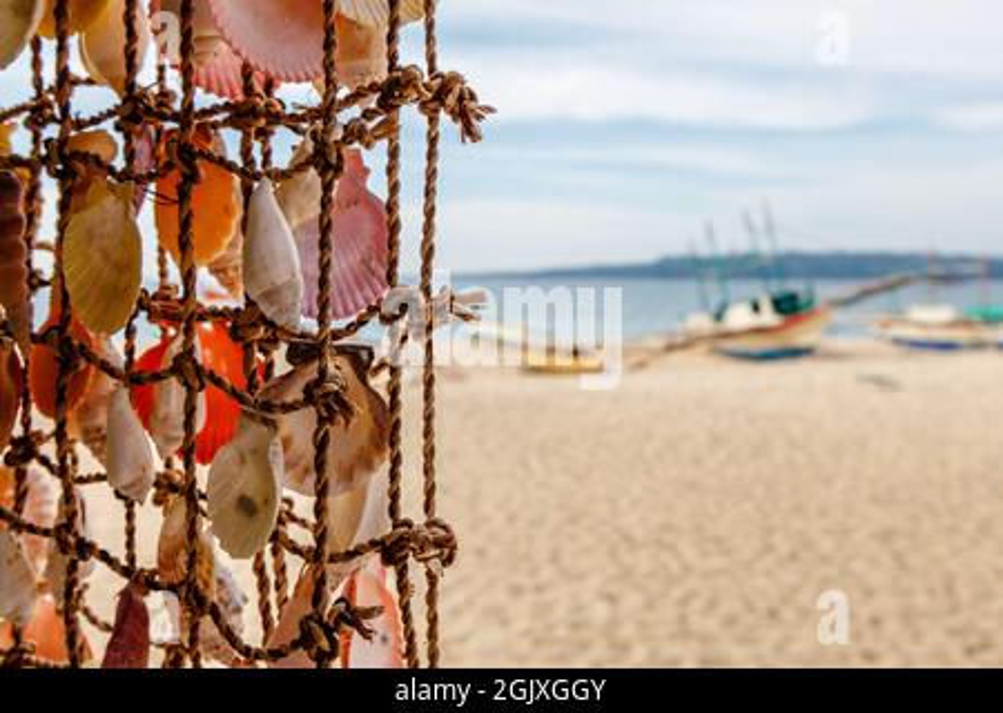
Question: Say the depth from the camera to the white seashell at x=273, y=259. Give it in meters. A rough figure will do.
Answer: 0.55

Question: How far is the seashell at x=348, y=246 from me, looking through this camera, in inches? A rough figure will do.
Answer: 24

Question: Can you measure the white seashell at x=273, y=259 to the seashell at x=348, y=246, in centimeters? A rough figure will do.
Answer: 6

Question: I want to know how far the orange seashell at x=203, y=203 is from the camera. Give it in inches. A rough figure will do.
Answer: 25

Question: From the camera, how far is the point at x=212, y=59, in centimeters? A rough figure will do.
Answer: 61

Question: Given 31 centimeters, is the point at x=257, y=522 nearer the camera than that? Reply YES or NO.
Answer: NO

